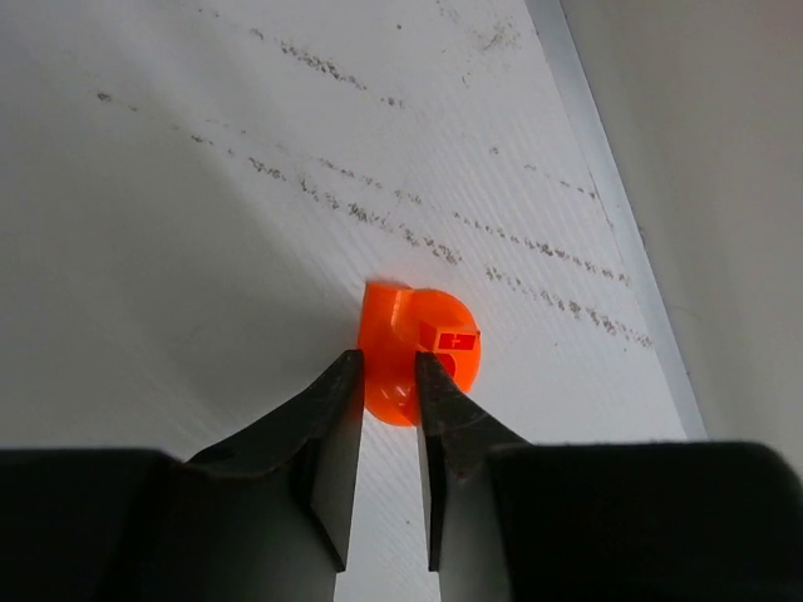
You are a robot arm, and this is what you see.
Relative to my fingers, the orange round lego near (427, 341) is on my right.
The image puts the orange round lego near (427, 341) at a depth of 15 cm.
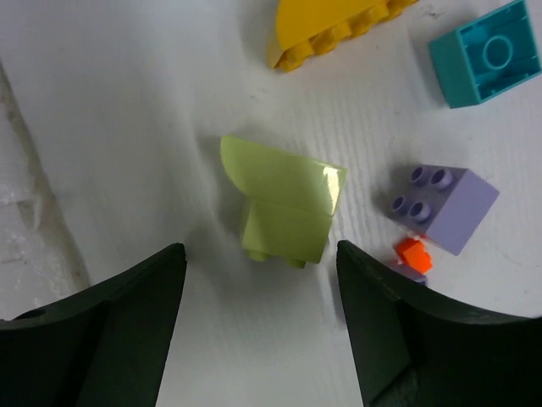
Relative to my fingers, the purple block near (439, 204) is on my right.
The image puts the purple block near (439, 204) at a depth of 13 cm.
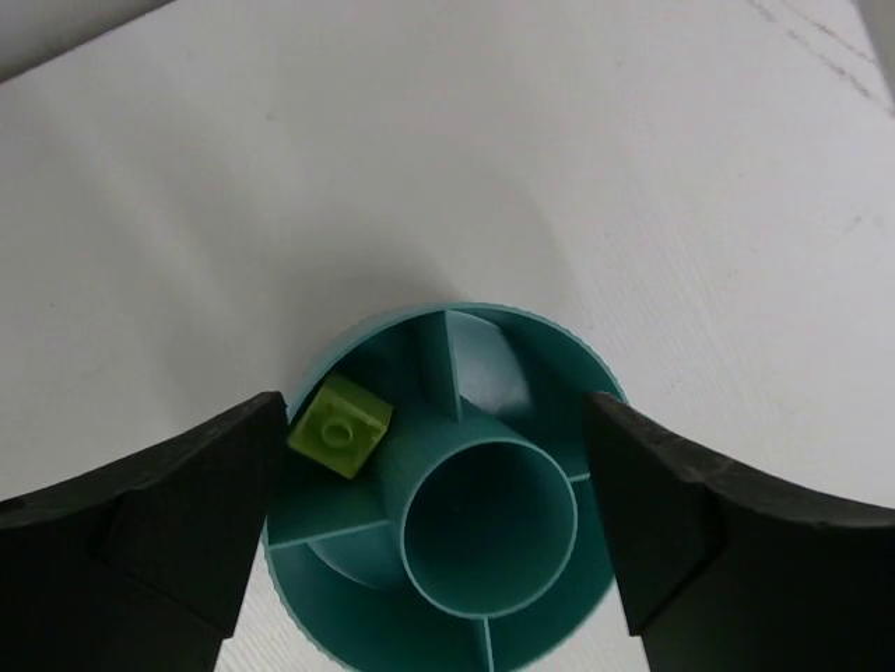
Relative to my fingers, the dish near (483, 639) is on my right.
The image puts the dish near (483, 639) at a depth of 21 cm.
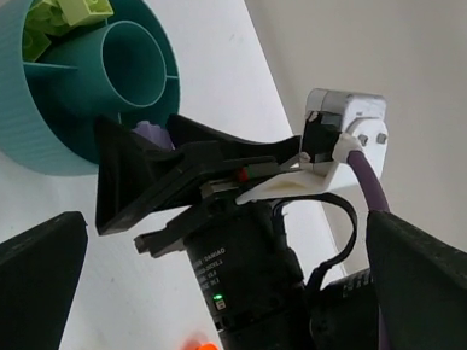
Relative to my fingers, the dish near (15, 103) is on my left.
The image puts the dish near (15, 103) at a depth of 30 cm.
